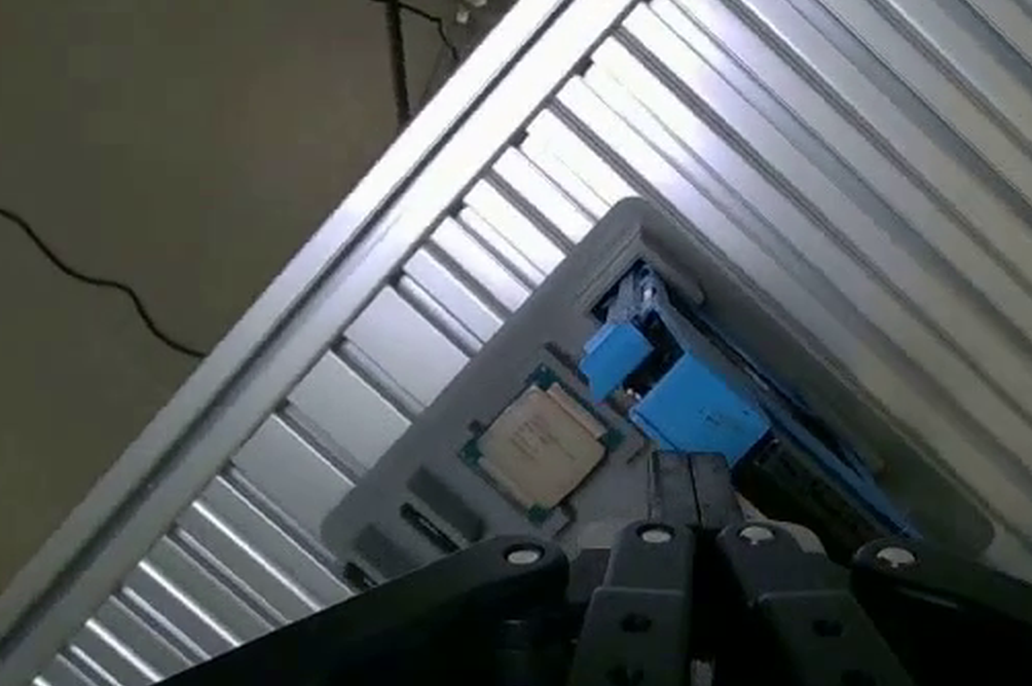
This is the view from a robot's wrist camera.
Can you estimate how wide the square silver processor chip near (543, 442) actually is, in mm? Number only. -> 48
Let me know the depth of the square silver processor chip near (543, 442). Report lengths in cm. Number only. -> 32.8
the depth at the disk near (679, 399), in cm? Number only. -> 18.1
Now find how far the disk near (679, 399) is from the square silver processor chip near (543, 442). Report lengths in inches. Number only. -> 6.3
